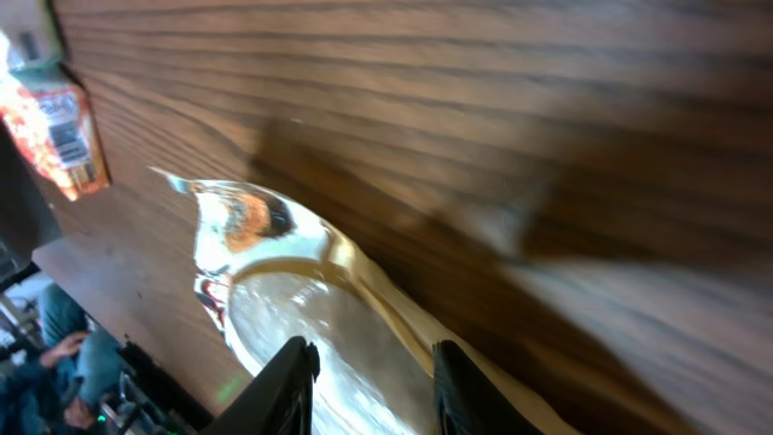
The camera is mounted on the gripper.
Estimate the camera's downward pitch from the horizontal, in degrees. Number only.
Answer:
44
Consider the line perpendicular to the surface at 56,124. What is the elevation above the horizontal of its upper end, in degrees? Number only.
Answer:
1
